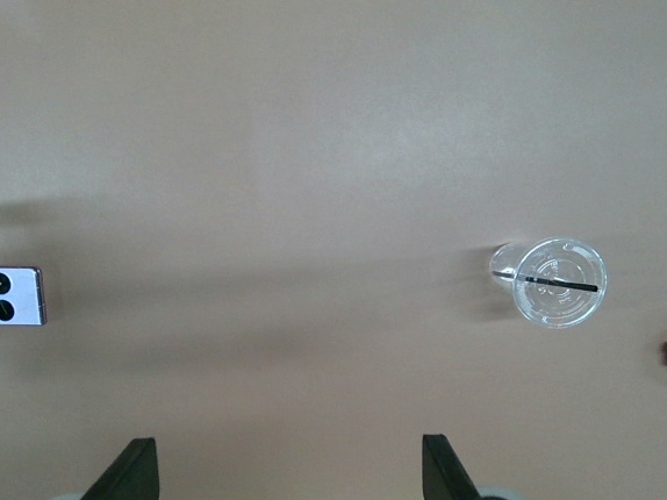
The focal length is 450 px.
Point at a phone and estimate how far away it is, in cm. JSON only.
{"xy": [13, 286], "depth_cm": 64.9}
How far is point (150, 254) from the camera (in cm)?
64.2
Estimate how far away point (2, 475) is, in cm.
72.2
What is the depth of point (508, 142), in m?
0.585
